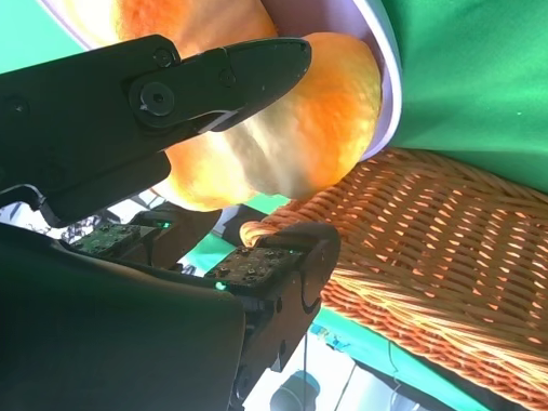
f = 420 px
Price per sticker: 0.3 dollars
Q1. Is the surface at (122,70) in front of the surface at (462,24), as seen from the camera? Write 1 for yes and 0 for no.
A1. 1

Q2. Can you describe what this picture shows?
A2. A black robotic gripper reaches toward rounded orange-yellow items in a pale purple dish, with a woven wicker basket and green cloth beside it.

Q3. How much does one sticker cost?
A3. One sticker costs 0.3 dollars.

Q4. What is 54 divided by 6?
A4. 54 divided by 6 is 9.

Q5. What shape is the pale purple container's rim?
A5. Curved and rounded

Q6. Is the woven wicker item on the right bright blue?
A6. No, it's orange-brown

